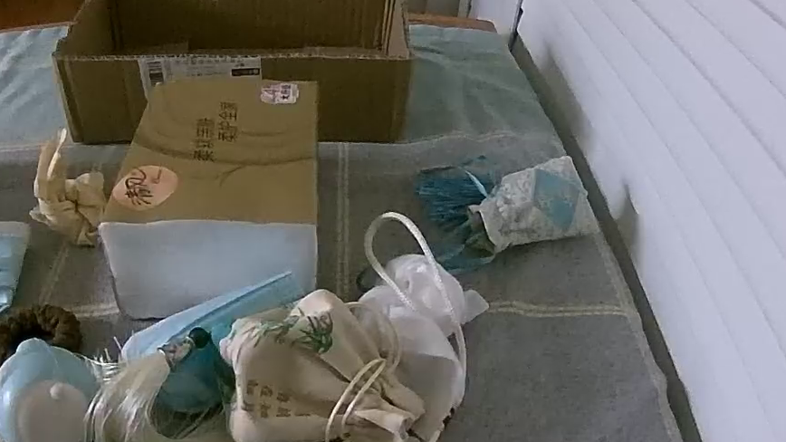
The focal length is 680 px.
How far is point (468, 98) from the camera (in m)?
0.47
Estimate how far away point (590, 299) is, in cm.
34.1
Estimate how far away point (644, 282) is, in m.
0.36
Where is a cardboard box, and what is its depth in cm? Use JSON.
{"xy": [211, 209], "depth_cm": 27.7}
